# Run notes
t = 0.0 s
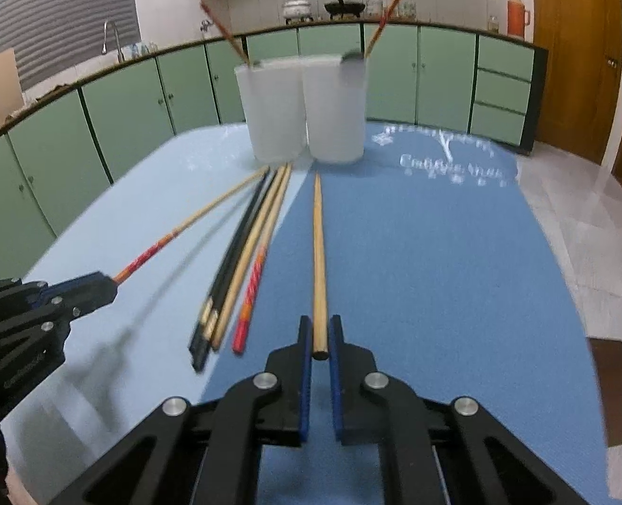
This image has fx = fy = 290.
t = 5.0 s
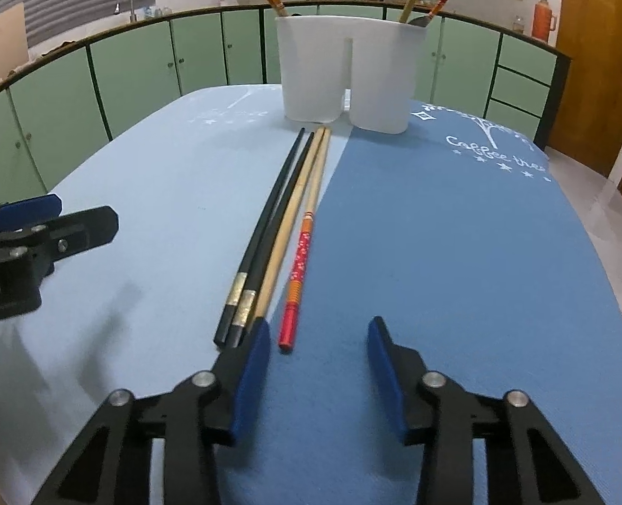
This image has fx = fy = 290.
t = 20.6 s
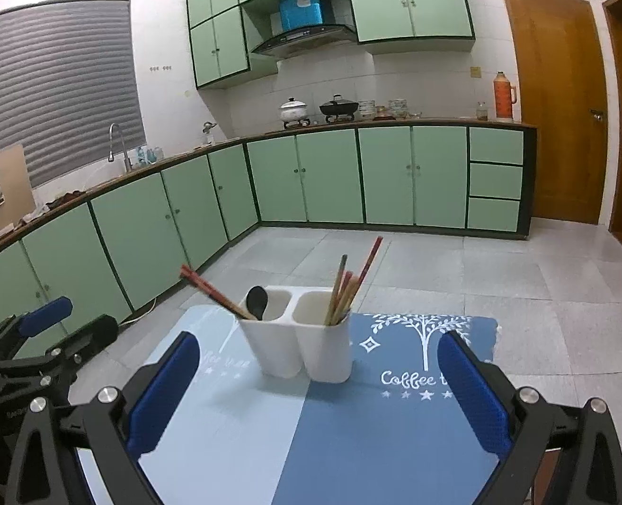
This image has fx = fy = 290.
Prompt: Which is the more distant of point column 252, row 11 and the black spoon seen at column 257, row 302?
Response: Point column 252, row 11 is further away.

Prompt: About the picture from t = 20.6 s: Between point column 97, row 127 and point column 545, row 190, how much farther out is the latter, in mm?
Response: Close to 282 mm.

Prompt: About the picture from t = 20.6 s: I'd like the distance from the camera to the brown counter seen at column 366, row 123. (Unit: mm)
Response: Somewhere near 1740 mm.

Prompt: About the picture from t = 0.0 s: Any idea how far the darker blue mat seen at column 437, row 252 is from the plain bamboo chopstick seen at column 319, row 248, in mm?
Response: That's roughly 93 mm.

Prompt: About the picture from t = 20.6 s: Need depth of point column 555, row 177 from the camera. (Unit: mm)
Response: Roughly 1687 mm.

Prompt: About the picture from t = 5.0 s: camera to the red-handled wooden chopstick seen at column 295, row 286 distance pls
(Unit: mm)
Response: I'd say 141 mm.

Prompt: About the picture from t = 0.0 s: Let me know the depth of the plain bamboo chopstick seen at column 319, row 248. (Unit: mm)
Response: The plain bamboo chopstick seen at column 319, row 248 sits about 191 mm away.

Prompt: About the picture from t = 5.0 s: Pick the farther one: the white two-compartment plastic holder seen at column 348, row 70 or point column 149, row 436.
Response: The farther one is the white two-compartment plastic holder seen at column 348, row 70.

